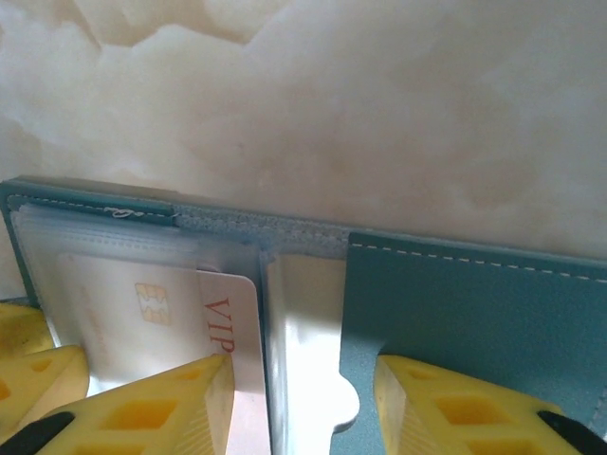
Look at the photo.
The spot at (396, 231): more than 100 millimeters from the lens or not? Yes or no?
no
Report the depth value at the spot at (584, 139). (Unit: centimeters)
about 6.2 centimeters
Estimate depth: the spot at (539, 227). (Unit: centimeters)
about 7.0 centimeters
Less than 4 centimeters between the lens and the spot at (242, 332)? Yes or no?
no
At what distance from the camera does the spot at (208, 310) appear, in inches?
about 3.6 inches
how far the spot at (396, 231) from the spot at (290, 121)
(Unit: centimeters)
about 3.2 centimeters
